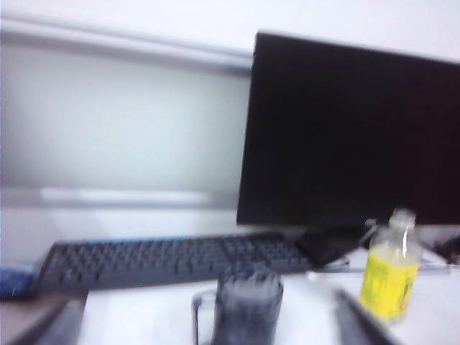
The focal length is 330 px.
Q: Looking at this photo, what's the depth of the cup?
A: 0.342 metres
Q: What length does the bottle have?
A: 0.163 metres
